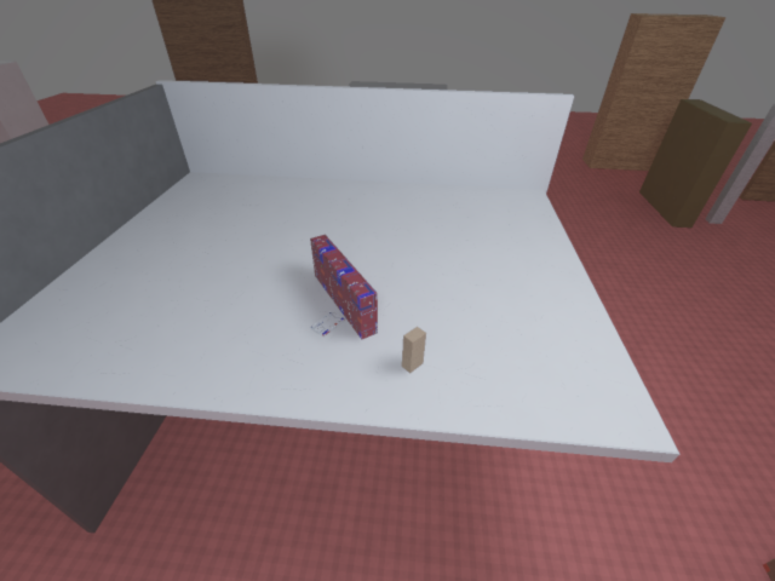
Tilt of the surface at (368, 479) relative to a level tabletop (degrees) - 0 degrees
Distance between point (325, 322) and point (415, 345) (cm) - 21.8cm
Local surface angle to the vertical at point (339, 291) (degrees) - 0 degrees
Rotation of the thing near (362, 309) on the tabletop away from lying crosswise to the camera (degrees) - 60 degrees
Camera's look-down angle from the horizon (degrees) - 39 degrees
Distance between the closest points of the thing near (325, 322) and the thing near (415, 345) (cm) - 16.4cm
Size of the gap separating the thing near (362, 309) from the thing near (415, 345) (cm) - 9.2cm
